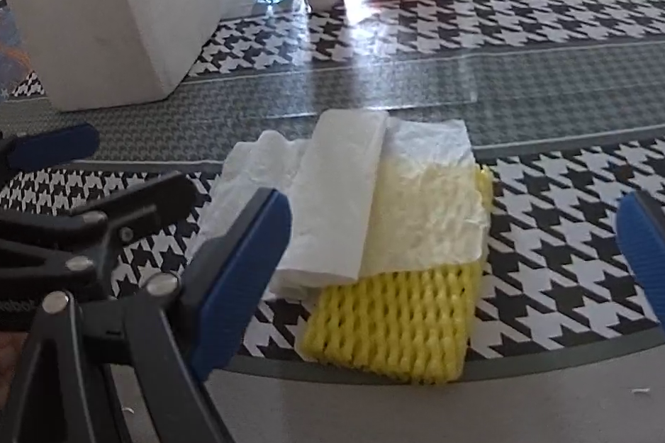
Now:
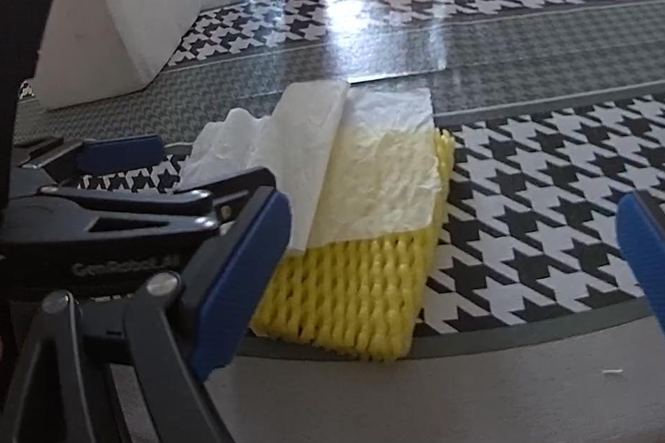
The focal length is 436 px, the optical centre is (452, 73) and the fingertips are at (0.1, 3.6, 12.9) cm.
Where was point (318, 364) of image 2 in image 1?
[372, 388]
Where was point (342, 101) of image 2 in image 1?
[383, 131]
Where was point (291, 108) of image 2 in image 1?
[332, 135]
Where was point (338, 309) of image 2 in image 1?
[392, 336]
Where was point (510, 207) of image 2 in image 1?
[546, 240]
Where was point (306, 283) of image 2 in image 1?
[358, 311]
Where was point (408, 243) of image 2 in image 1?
[457, 275]
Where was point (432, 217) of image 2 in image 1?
[480, 251]
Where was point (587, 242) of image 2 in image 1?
[616, 275]
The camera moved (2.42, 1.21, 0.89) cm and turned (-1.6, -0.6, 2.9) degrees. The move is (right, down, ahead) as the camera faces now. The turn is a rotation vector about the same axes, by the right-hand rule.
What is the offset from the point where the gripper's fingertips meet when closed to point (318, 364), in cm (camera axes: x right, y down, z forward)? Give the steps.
Match in image 1: (372, 388)
Lens distortion: too large to triangulate
Depth ≈ 12.5 cm
Right of the camera ≈ -4.8 cm
Down from the camera ≈ 10.4 cm
Offset = (right, down, depth) - fingertips = (-4.8, 10.4, 12.5) - (0.1, 3.6, 12.9) = (-4.9, 6.8, -0.4) cm
If I closed now, would that point be between the fingertips? no
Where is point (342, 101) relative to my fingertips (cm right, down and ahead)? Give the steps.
Match in image 1: (383, 131)
Lens distortion: small
Without the rotation = (383, 131) rotated by (1.6, 0.6, -2.9) degrees = (391, 122)
Disparity in x = 391 - 342 = 49 px
Pixels from centre = 391 - 452 = -61 px
Depth = (focal length · move right - pixels from centre · move ahead) / disparity = (436 · 2.42 - (-61) · 0.89) / 49 = (1055.12 - (-54.29)) / 49 = 1109.41 / 49 = 22.6 cm
Right of the camera ≈ -5.9 cm
Down from the camera ≈ 1.5 cm
Offset = (right, down, depth) - fingertips = (-5.9, 1.5, 22.6) - (0.1, 3.6, 12.9) = (-6.0, -2.1, 9.7) cm
If I closed now, would that point be between the fingertips? no
